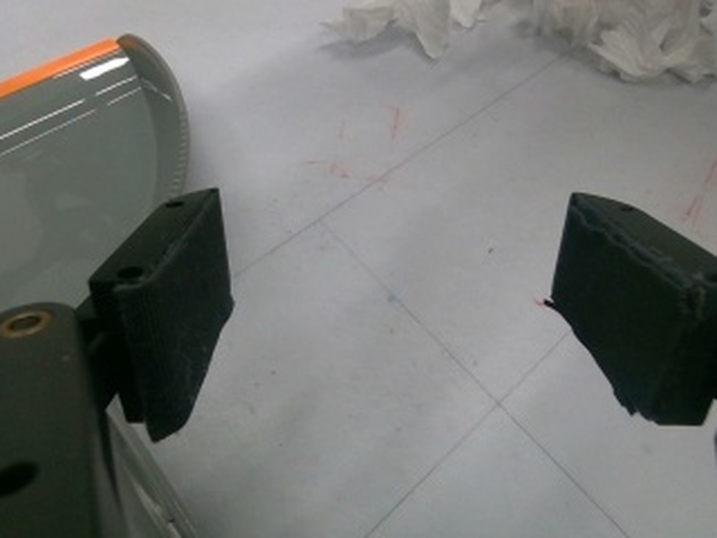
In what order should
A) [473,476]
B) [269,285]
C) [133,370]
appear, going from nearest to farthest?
1. [133,370]
2. [473,476]
3. [269,285]

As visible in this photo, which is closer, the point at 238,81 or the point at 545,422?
the point at 545,422

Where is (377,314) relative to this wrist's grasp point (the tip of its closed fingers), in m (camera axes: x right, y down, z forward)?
(0.001, 0.021, 0.064)

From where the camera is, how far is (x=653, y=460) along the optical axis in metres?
0.150

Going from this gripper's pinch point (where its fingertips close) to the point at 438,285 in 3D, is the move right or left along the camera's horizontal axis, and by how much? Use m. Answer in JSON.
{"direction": "right", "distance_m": 0.023}

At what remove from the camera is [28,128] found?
0.662 ft

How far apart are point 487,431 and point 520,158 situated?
4.59 inches

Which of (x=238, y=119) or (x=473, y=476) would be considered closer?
(x=473, y=476)

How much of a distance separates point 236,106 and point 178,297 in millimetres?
157

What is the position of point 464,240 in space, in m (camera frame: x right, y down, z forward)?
(0.041, -0.011, 0.187)

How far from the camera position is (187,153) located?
166 mm

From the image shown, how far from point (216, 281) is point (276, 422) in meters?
0.069

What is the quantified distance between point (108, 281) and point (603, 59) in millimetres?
247

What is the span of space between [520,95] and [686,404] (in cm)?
18.0

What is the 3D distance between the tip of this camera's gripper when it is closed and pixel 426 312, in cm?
7.0

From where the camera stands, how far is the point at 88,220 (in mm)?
184

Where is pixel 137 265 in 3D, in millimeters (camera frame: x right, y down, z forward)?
(-35, -1, 78)

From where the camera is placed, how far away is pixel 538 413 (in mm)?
157

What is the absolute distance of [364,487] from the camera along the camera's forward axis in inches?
5.68

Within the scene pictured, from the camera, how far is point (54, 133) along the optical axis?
0.666 ft

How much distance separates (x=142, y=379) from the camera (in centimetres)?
7.7

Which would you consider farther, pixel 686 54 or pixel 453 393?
pixel 686 54

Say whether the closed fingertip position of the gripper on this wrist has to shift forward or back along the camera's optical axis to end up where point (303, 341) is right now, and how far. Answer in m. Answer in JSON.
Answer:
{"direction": "forward", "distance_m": 0.058}

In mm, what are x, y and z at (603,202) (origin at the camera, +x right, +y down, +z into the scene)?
(49, -13, 97)

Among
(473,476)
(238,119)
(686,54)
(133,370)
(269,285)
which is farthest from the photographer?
(686,54)

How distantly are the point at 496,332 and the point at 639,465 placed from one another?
5.9cm

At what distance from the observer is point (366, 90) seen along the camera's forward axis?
22.4 cm
